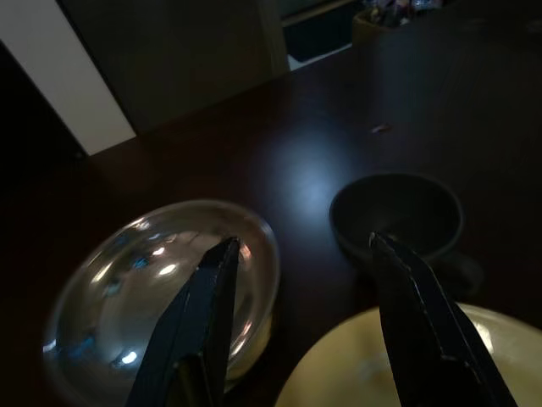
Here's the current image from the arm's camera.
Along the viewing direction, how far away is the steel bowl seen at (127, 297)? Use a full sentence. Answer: The estimated depth of the steel bowl seen at (127, 297) from the camera is 269 millimeters.
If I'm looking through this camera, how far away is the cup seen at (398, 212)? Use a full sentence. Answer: From where the picture was taken, the cup seen at (398, 212) is about 290 millimeters away.
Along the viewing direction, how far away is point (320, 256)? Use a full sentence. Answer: From the lens, point (320, 256) is about 305 millimeters away.
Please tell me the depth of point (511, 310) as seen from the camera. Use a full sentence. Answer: Point (511, 310) is at a depth of 232 millimeters.
